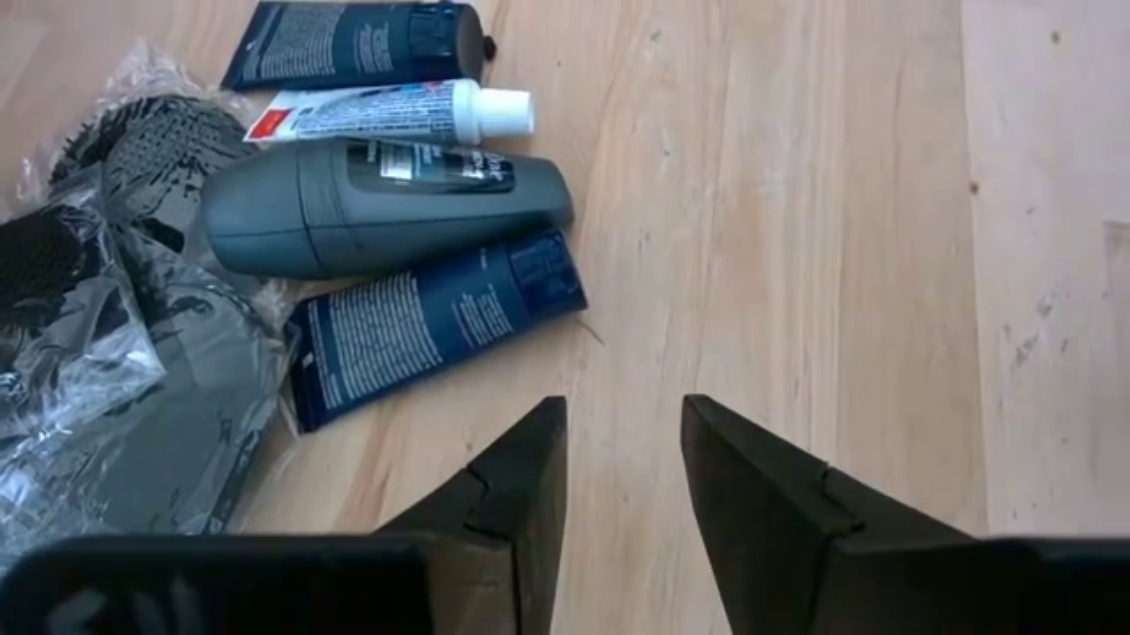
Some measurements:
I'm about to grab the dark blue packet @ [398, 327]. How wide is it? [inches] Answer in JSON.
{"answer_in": 1.3}

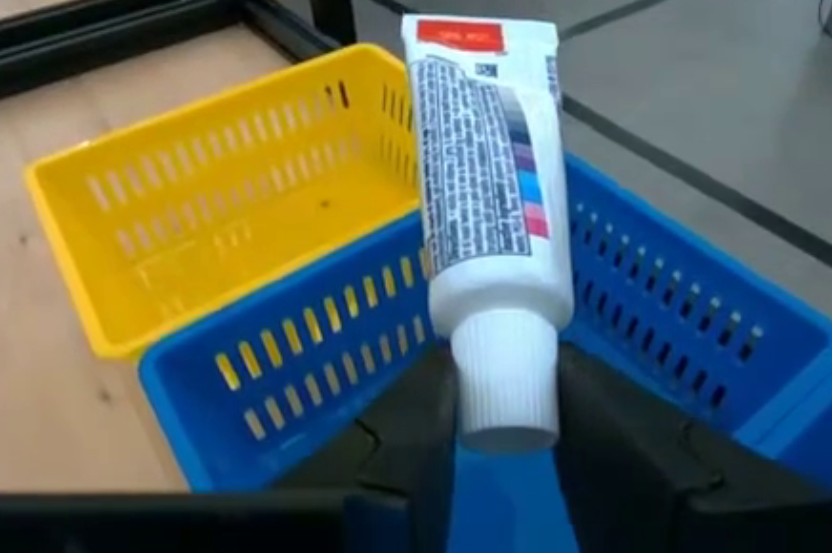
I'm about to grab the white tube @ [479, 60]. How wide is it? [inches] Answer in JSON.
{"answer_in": 1.0}

